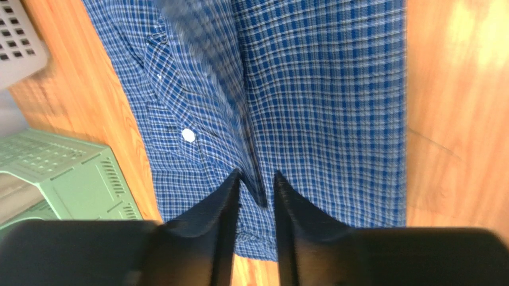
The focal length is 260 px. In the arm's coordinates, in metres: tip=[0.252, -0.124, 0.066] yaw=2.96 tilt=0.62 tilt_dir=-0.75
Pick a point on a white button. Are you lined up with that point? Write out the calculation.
White button: pixel (188, 134)
Spot straight below the gripper: (291, 142)
Error right in the picture ≈ -0.091 m
Error up in the picture ≈ -0.015 m (measured in the arm's xy plane; from this camera angle, the point appears above the landing spot)
Picture right, in the arm's axes = (cos(yaw), sin(yaw)) = (cos(2.96), sin(2.96)) = (-0.984, 0.181)
Picture up, in the arm's axes = (-sin(yaw), cos(yaw)) = (-0.181, -0.984)
Move = error right × picture right + error up × picture up = -0.091 × (-0.984, 0.181) + (-0.015) × (-0.181, -0.984) = (0.092, -0.002) m
Target = tip + move = (0.252, -0.124) + (0.092, -0.002) = (0.344, -0.126) m
Distance to move = √(0.092² + (-0.002)²) = 0.092 m
Lined up (within 0.02 m)? 0.092 ≥ 0.02, so no
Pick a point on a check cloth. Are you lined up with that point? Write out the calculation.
Check cloth: pixel (271, 74)
Spot straight below the gripper: (291, 142)
Error right in the picture ≈ -0.018 m
Error up in the picture ≈ 0.047 m
Picture right, in the arm's axes = (cos(yaw), sin(yaw)) = (cos(2.96), sin(2.96)) = (-0.984, 0.181)
Picture up, in the arm's axes = (-sin(yaw), cos(yaw)) = (-0.181, -0.984)
Move = error right × picture right + error up × picture up = -0.018 × (-0.984, 0.181) + 0.047 × (-0.181, -0.984) = (0.009, -0.050) m
Target = tip + move = (0.252, -0.124) + (0.009, -0.050) = (0.261, -0.174) m
Distance to move = √(0.009² + (-0.050)²) = 0.051 m
Lined up (within 0.02 m)? 0.051 ≥ 0.02, so no
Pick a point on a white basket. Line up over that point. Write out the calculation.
White basket: pixel (24, 54)
Spot straight below the gripper: (291, 142)
Error right in the picture ≈ -0.311 m
Error up in the picture ≈ 0.030 m
Picture right, in the arm's axes = (cos(yaw), sin(yaw)) = (cos(2.96), sin(2.96)) = (-0.984, 0.181)
Picture up, in the arm's axes = (-sin(yaw), cos(yaw)) = (-0.181, -0.984)
Move = error right × picture right + error up × picture up = -0.311 × (-0.984, 0.181) + 0.030 × (-0.181, -0.984) = (0.301, -0.086) m
Target = tip + move = (0.252, -0.124) + (0.301, -0.086) = (0.553, -0.210) m
Distance to move = √(0.301² + (-0.086)²) = 0.313 m
Lined up before moving (within 0.02 m)? 0.313 ≥ 0.02, so no
